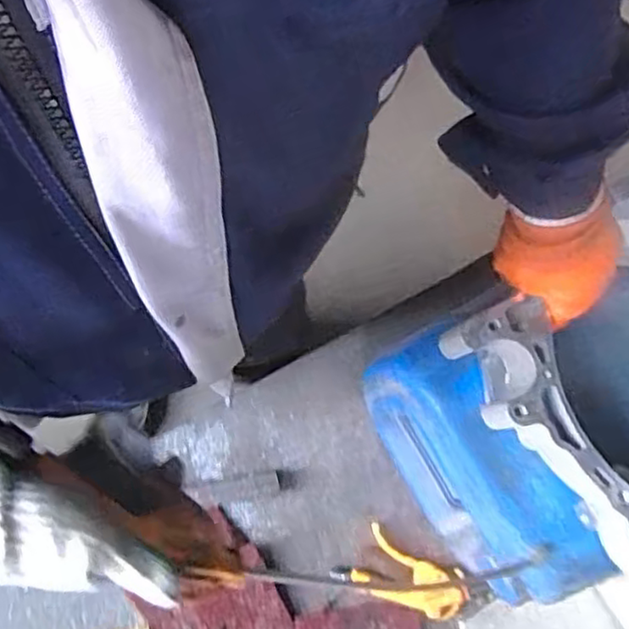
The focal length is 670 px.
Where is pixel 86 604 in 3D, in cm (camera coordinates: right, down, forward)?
(-28.7, 36.1, 81.2)

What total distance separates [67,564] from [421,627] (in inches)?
25.50

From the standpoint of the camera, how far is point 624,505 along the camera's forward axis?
57.2cm

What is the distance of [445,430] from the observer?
70.6cm

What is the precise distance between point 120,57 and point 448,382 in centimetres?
59.8

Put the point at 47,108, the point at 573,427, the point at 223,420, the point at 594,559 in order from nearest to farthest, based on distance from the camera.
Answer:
the point at 47,108 → the point at 573,427 → the point at 594,559 → the point at 223,420

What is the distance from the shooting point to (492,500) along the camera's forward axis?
2.254 feet

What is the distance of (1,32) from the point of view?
6.55 inches

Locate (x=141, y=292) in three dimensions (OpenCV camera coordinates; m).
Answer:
(-0.065, -0.008, 0.243)

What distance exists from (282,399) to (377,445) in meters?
0.137

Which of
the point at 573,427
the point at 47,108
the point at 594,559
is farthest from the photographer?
the point at 594,559

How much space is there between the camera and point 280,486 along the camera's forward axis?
2.894ft

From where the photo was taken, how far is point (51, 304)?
233mm

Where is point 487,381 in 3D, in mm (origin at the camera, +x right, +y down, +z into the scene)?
(161, 64, 698)

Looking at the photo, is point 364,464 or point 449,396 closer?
point 449,396

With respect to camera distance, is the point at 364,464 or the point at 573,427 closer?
the point at 573,427

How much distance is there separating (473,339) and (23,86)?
18.12 inches

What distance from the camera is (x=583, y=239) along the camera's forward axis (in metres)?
0.534

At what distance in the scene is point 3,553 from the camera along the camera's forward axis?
0.322m

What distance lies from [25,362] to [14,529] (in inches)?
4.64

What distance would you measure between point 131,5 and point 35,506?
26.7 centimetres

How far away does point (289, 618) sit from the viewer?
2.773 ft
